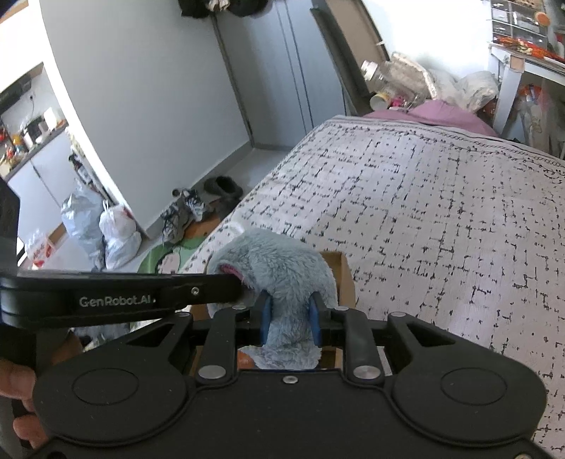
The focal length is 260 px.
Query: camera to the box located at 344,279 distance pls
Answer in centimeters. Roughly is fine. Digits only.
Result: 24
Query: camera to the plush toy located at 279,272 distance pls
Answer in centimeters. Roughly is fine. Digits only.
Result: 14
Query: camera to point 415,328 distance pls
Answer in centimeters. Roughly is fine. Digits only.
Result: 8
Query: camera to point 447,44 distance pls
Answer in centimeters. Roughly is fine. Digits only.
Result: 69
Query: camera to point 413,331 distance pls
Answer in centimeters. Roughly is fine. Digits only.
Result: 8
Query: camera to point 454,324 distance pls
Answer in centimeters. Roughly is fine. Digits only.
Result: 24
